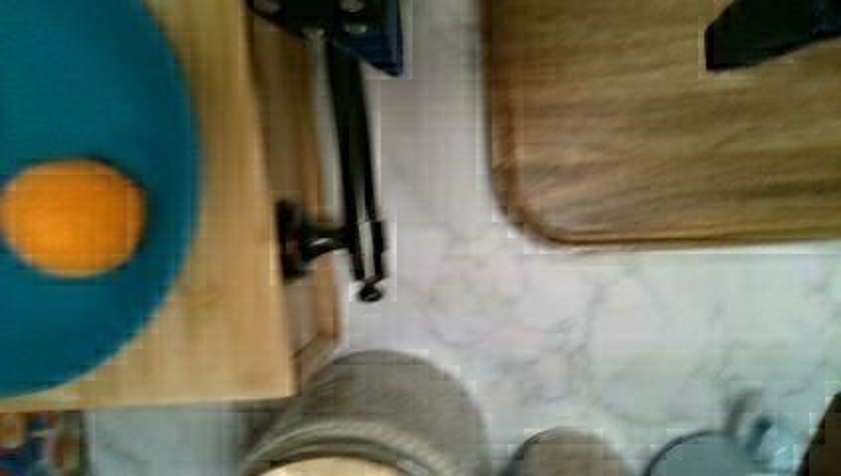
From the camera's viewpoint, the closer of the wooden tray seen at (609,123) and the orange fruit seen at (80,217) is the orange fruit.
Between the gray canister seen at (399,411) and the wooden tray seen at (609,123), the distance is 23.4 cm.
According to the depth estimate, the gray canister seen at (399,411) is 34.0 cm from the camera.
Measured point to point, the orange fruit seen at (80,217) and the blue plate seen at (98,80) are 8.5 cm apart.
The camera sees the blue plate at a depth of 31.4 cm.
